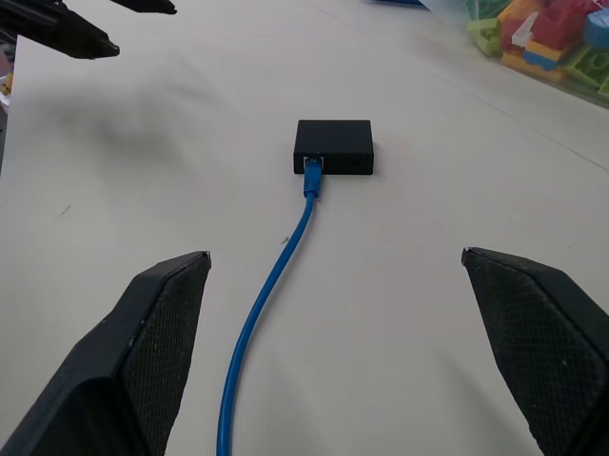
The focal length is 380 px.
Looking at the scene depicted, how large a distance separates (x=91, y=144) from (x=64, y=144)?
0.024 m

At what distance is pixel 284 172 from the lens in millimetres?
264

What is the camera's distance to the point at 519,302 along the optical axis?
77 millimetres

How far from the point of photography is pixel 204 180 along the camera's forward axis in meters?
0.261

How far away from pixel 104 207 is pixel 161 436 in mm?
214

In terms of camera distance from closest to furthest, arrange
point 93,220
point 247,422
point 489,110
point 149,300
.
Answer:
1. point 149,300
2. point 247,422
3. point 93,220
4. point 489,110

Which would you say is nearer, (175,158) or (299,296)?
(299,296)

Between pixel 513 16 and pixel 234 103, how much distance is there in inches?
11.04

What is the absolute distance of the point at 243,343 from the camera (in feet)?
0.564

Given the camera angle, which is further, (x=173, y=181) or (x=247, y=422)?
(x=173, y=181)

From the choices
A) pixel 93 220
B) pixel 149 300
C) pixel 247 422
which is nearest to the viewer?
pixel 149 300

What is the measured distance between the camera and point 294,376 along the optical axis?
0.536 feet

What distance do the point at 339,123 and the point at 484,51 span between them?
0.770 feet

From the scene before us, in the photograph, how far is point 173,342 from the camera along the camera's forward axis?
75 millimetres

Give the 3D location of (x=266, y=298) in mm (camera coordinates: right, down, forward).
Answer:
(-17, 37, 192)

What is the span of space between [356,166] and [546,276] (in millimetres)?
191

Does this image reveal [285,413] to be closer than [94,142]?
Yes

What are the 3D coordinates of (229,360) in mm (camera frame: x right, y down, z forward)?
(-32, 61, 170)

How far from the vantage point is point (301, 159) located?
25.7 centimetres

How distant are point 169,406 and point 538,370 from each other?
7.1cm

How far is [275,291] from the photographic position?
196 millimetres

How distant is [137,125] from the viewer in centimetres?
31.2

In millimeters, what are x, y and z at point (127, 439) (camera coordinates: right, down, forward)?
(-28, 35, 61)
